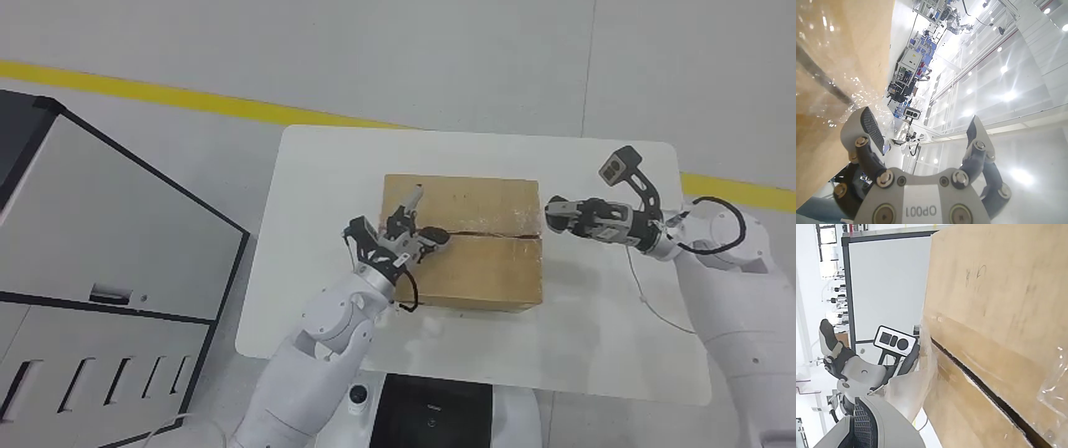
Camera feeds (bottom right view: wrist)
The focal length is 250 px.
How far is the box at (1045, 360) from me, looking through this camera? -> About 16.9 centimeters.
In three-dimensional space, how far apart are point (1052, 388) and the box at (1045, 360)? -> About 1.7 centimeters.
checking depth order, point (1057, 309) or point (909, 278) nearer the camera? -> Point (1057, 309).
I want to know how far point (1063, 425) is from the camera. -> About 15.0 centimeters.
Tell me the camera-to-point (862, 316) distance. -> About 95.3 centimeters.
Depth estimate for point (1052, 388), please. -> About 16.1 centimeters.
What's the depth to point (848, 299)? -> About 91.7 centimeters.
